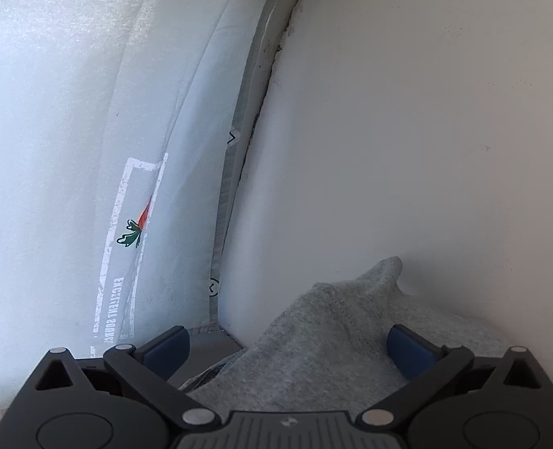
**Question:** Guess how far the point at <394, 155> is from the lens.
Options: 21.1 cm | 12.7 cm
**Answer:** 21.1 cm

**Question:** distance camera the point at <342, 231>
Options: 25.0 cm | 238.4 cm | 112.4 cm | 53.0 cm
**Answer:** 25.0 cm

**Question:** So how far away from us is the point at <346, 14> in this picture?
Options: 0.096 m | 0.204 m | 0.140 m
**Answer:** 0.204 m

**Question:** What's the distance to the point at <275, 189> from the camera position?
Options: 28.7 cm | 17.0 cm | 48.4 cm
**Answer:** 28.7 cm

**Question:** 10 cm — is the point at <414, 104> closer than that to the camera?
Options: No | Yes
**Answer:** No

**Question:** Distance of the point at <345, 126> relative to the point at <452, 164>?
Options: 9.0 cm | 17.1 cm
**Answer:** 9.0 cm

